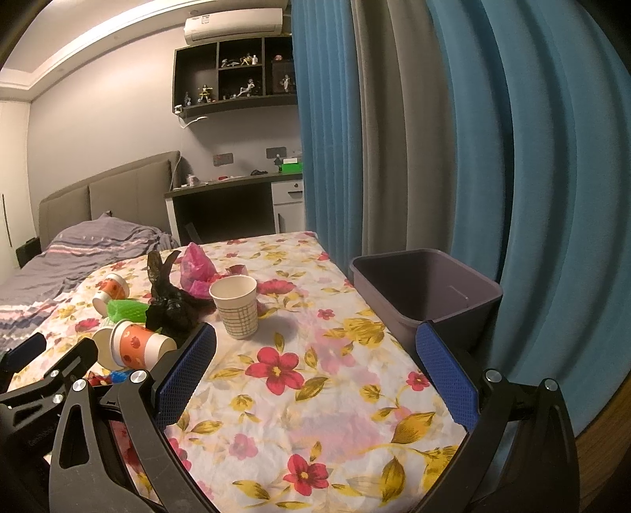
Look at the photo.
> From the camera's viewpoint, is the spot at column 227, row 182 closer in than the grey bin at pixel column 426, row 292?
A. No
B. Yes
A. No
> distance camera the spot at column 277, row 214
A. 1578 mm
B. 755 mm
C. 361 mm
A. 1578 mm
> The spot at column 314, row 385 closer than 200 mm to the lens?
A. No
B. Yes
A. No
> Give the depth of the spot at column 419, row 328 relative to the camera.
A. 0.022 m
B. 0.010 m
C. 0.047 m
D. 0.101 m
D. 0.101 m
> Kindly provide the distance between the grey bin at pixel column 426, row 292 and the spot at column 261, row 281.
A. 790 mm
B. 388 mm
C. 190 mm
B. 388 mm
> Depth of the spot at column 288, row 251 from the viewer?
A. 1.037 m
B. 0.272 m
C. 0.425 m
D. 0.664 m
D. 0.664 m
